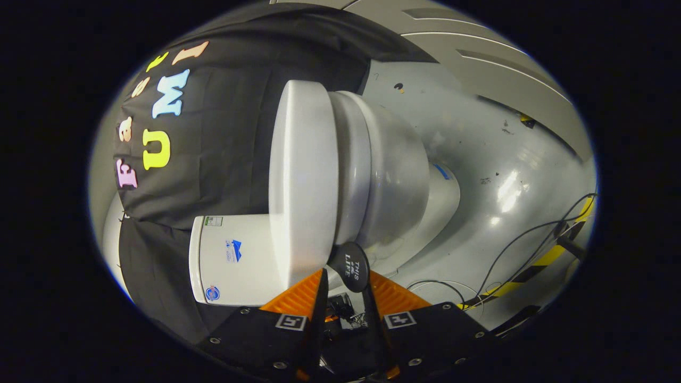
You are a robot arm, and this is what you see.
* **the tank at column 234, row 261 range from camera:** 38.5 cm
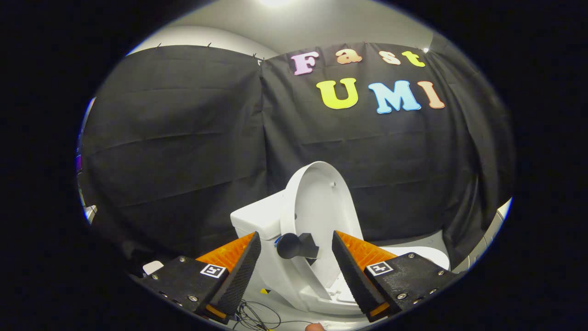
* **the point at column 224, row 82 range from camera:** 85.8 cm
